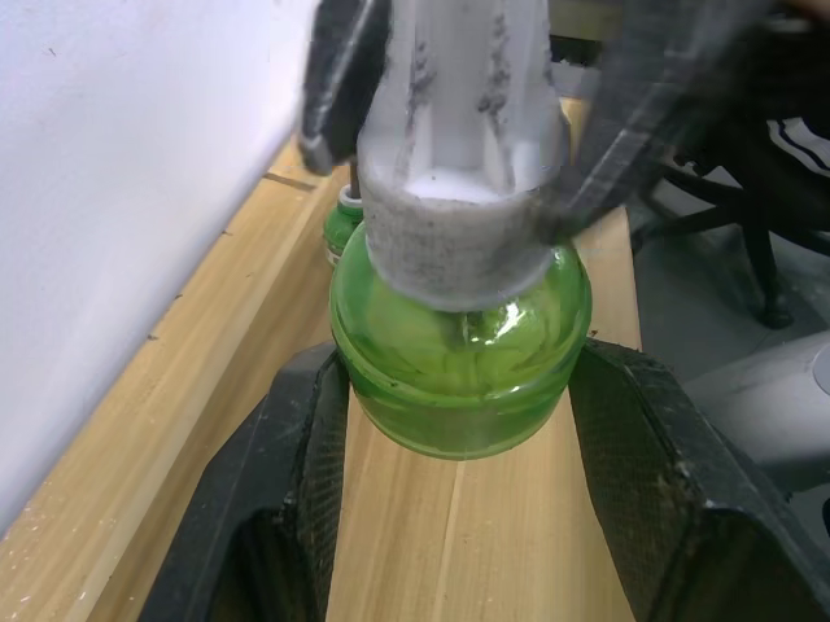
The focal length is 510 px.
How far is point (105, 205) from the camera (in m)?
0.26
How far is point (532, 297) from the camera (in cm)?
7.3
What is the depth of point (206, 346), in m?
0.30
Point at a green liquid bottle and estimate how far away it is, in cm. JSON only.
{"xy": [457, 355], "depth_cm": 7.3}
